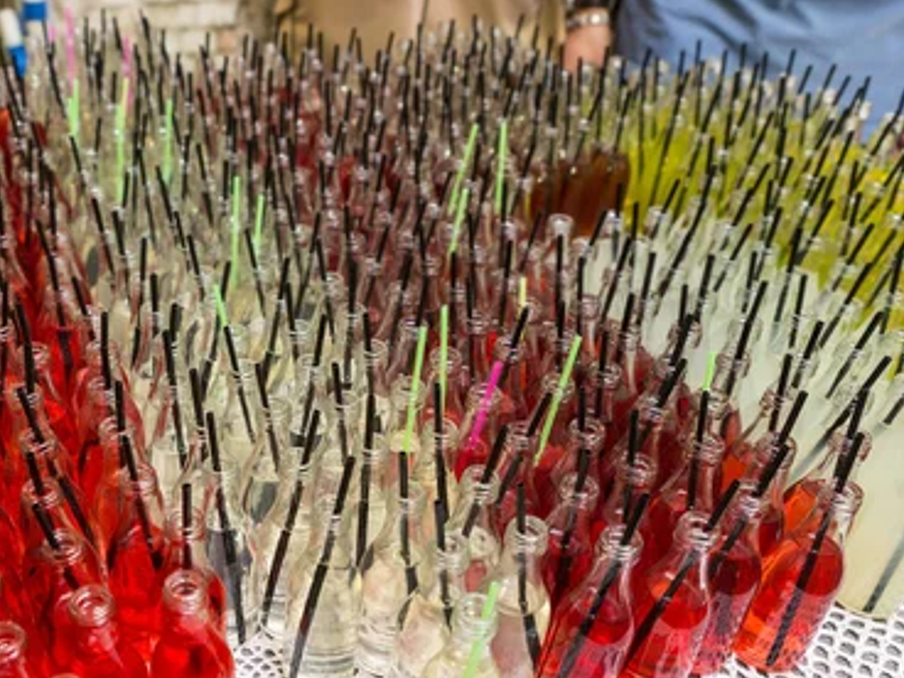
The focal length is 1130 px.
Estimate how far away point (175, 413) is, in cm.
94.1
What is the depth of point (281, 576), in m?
0.888
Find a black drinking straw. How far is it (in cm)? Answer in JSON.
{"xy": [821, 531], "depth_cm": 84.5}
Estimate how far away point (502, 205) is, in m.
1.283
